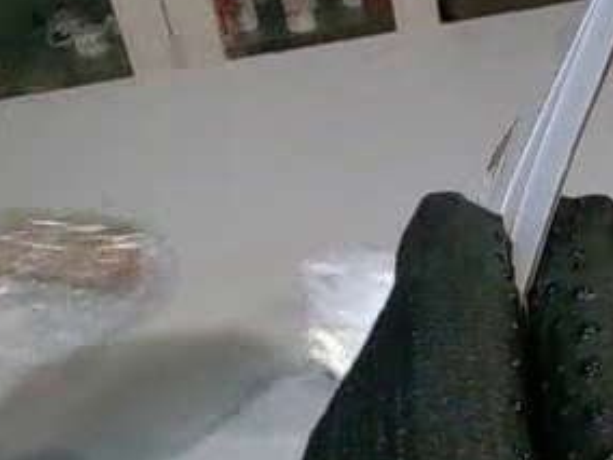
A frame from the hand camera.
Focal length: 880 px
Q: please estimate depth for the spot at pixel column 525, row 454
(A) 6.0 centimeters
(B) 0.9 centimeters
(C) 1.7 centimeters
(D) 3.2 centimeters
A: (A) 6.0 centimeters
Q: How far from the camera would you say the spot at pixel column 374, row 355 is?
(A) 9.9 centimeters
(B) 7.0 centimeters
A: (B) 7.0 centimeters
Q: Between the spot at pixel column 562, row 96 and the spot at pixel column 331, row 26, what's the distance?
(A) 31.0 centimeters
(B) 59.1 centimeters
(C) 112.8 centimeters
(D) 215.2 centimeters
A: (C) 112.8 centimeters
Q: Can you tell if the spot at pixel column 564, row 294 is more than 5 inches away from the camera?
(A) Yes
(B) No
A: (B) No
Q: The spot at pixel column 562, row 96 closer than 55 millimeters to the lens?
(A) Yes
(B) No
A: (B) No
